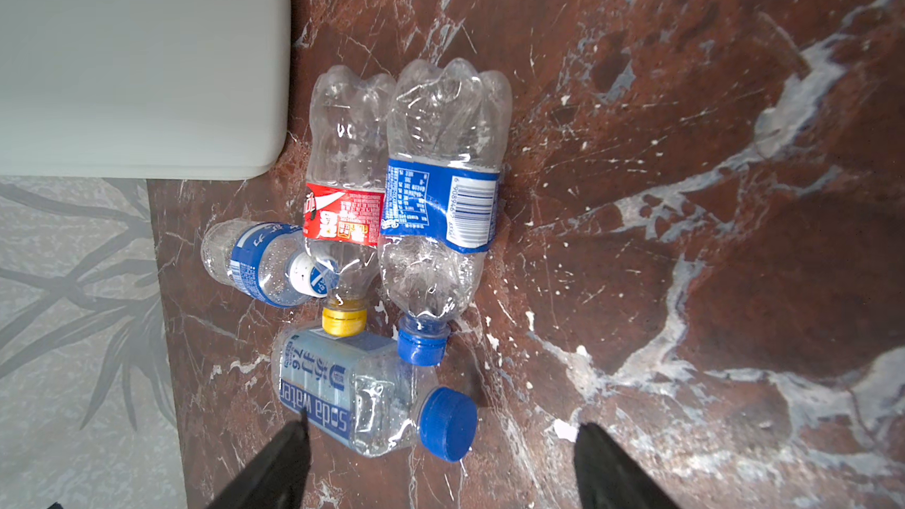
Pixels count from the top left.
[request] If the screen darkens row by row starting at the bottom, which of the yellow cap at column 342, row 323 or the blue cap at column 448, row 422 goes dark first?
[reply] the blue cap
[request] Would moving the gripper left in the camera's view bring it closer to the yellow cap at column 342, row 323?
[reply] yes
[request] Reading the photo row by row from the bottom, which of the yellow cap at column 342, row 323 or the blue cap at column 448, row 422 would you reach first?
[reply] the blue cap
